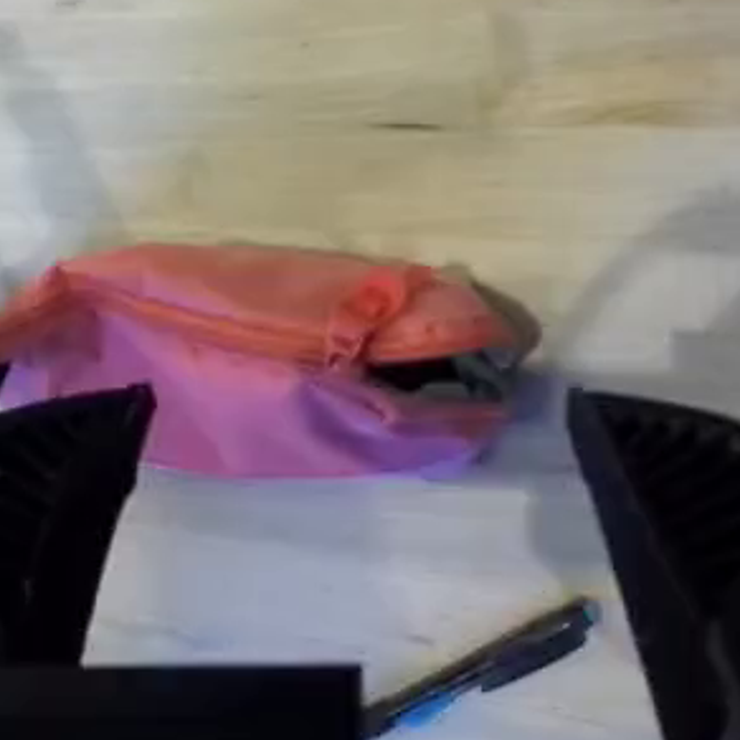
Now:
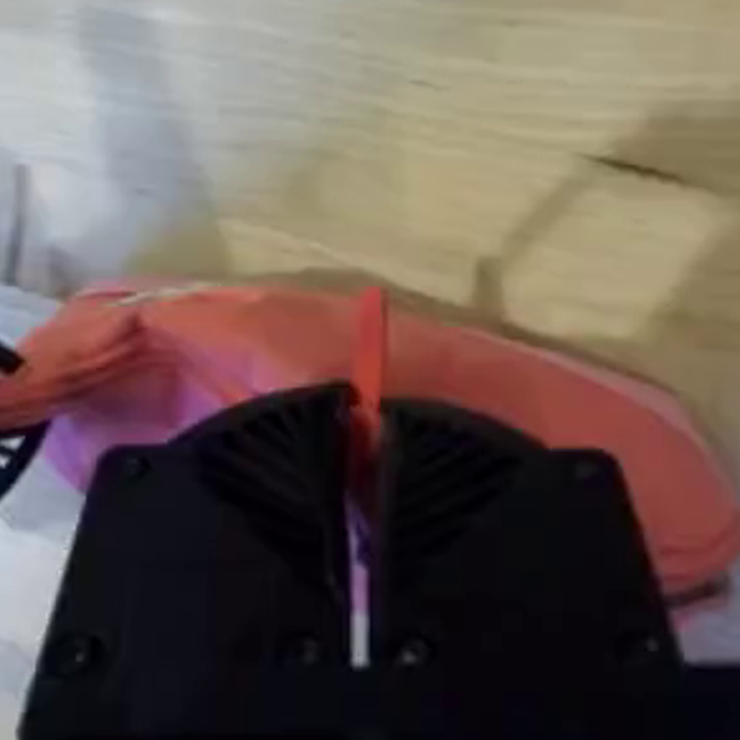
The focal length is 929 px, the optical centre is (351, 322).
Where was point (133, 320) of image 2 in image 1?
[56, 270]
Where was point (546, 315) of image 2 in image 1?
[362, 243]
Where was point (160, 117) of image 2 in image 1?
[73, 158]
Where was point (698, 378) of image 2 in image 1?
[473, 265]
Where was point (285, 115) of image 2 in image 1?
[161, 138]
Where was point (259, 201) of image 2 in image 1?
[151, 204]
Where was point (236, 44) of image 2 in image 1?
[120, 95]
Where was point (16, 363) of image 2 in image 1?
out of view
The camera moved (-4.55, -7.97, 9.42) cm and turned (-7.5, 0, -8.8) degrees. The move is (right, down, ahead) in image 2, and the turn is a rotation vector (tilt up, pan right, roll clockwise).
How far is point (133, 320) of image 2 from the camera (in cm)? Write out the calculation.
Match in image 1: (56, 270)
Lens distortion: small
With the camera's turn undone = (56, 270) rotated by (7.5, 0, 8.8) degrees = (71, 101)
Shift in y = 101 - 320 = -219 px
Pixels from centre = 101 - 322 = -221 px
Depth = (focal length * move down - pixels from centre * move ahead) / shift = (929 * (-7.97) - (-221) * 9.42) / (-219) = (-7404.13 - (-2081.82)) / (-219) = -5322.31 / (-219) = 24.3 cm
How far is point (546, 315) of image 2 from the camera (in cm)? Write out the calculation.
Match in image 1: (362, 243)
Lens distortion: small
With the camera's turn undone = (362, 243) rotated by (7.5, 0, 8.8) degrees = (384, 122)
Shift in y = 122 - 315 = -193 px
Pixels from centre = 122 - 322 = -200 px
Depth = (focal length * move down - pixels from centre * move ahead) / shift = (929 * (-7.97) - (-200) * 9.42) / (-193) = (-7404.13 - (-1884)) / (-193) = -5520.13 / (-193) = 28.6 cm
